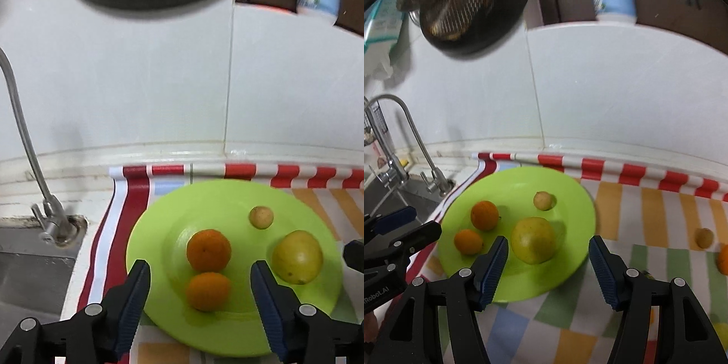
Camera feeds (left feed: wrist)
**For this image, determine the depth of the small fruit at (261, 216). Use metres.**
about 0.253 m

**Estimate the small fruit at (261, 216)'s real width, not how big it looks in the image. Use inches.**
about 1.1 in

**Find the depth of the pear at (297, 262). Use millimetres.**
about 186 mm

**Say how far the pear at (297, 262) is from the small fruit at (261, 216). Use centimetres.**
about 7.9 cm

